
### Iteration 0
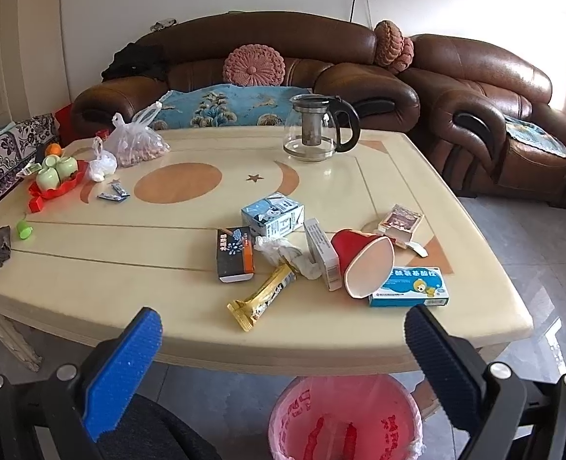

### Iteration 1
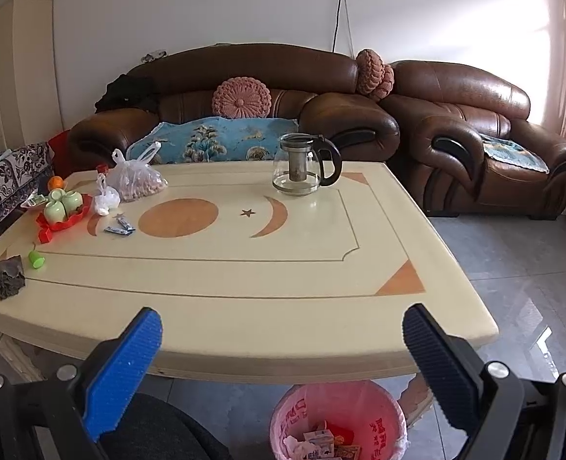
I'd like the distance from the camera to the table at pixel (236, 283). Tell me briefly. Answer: Roughly 52.4 cm.
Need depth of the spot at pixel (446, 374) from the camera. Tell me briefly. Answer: Approximately 7.3 cm.
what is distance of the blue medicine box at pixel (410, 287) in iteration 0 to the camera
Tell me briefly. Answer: About 36.9 cm from the camera.
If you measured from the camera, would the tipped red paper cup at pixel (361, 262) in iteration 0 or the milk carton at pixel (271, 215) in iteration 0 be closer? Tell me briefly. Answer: The tipped red paper cup sits closer.
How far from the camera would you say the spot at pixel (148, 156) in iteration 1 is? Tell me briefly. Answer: About 79.3 cm from the camera.
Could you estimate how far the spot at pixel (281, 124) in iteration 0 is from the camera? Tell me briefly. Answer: Roughly 127.4 cm from the viewpoint.
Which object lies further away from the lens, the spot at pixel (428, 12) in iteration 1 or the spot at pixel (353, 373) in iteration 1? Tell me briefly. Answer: Farther: the spot at pixel (428, 12) in iteration 1
